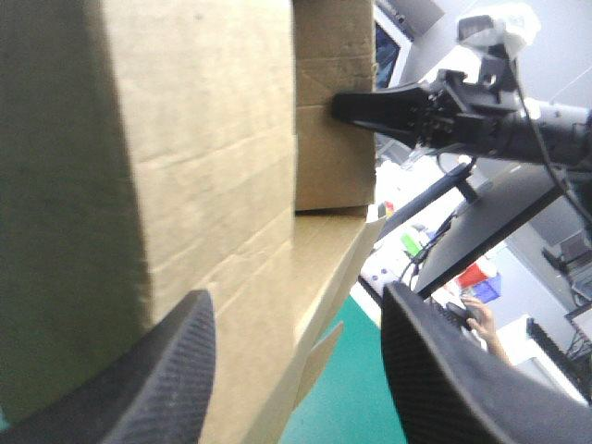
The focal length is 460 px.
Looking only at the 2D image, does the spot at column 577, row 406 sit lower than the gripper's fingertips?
yes
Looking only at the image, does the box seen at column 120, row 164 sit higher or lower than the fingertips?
higher
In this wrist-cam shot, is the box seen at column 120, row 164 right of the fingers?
no
